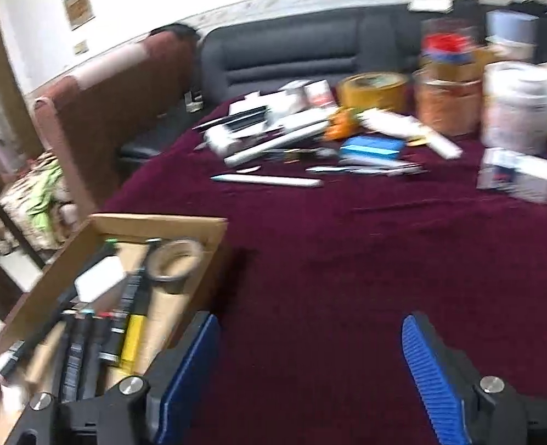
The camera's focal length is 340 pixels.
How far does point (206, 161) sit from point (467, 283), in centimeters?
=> Approximately 38.8 centimeters.
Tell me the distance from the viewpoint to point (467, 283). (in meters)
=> Point (467, 283) sits about 0.231 meters away.
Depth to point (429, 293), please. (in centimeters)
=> That's 23.4 centimeters.
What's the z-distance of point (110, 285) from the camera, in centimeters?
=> 28.7 centimeters, roughly.
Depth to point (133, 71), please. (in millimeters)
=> It's roughly 1338 millimeters from the lens.
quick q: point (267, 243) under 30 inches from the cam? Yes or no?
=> Yes.
